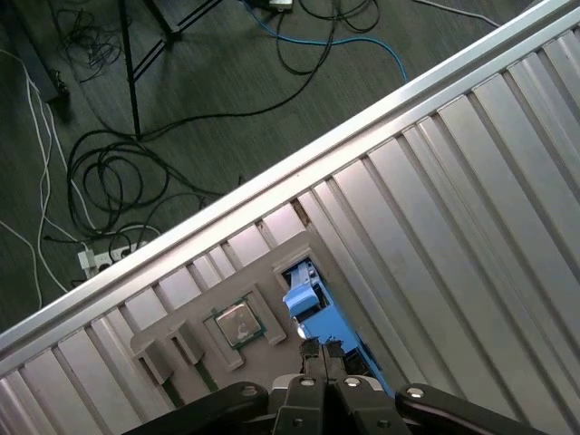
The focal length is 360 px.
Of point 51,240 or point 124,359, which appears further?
point 51,240

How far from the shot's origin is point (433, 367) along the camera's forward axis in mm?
348

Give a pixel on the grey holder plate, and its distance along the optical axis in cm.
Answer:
(258,282), 34.0 cm

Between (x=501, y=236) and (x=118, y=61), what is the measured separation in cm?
124.5

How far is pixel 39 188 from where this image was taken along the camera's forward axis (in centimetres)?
118.2

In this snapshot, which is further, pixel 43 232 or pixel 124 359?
pixel 43 232

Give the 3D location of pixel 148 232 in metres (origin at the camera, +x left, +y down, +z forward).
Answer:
(0.464, 0.035, 1.172)

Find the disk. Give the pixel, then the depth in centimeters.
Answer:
(313, 309), 19.2 centimeters

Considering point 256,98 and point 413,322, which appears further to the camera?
point 256,98

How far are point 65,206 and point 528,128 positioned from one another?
1.287m

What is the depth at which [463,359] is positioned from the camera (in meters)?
0.347

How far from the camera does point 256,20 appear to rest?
1.155 m

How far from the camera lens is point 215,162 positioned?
1165 millimetres

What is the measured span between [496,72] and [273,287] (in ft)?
0.980

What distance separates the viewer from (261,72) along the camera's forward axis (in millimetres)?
1158

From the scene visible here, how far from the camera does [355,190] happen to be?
0.346m

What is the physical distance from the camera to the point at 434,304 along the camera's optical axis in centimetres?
34.6

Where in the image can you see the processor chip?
(237, 323)

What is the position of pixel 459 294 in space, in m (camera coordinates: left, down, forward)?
(-0.165, 0.070, 0.346)

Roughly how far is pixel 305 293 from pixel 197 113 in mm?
1092
